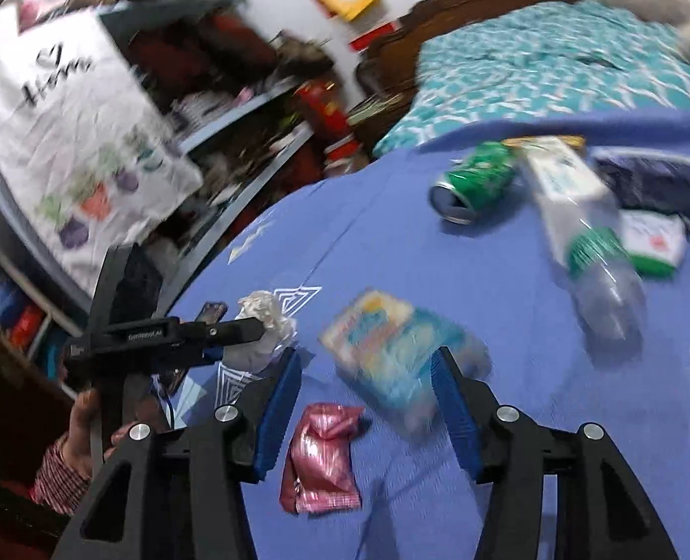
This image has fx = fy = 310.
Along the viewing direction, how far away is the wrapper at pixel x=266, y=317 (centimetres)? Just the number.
24.9
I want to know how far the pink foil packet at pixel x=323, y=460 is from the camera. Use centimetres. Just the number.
17.9
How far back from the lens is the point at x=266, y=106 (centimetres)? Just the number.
170.2
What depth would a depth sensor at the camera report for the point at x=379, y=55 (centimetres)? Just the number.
172.0
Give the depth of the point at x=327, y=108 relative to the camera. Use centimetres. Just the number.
185.2
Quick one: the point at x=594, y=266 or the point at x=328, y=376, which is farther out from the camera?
point at x=328, y=376
